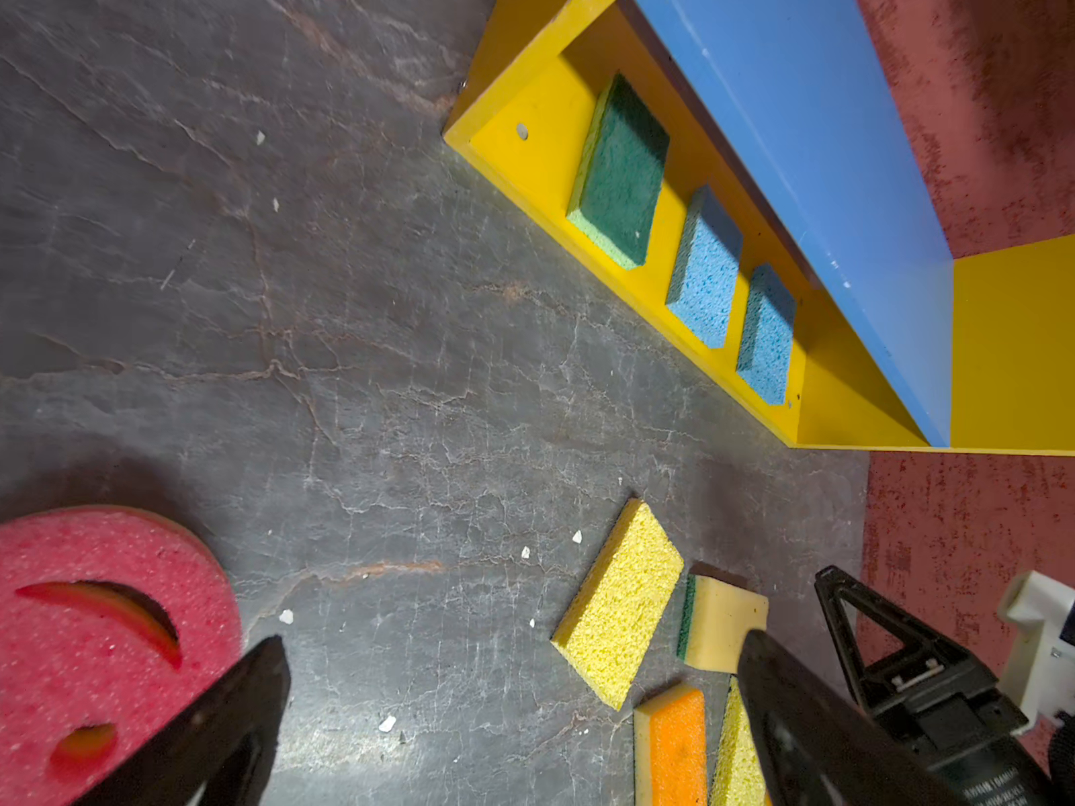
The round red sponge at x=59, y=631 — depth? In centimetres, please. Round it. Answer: 14 centimetres.
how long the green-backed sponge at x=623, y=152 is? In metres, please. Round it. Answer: 0.12 metres.
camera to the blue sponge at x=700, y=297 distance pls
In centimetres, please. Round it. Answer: 40 centimetres.
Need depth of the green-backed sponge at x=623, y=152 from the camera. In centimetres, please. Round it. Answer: 33 centimetres.
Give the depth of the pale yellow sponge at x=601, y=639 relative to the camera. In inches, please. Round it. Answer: 12 inches.
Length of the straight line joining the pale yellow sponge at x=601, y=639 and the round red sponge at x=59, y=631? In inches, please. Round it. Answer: 11 inches.
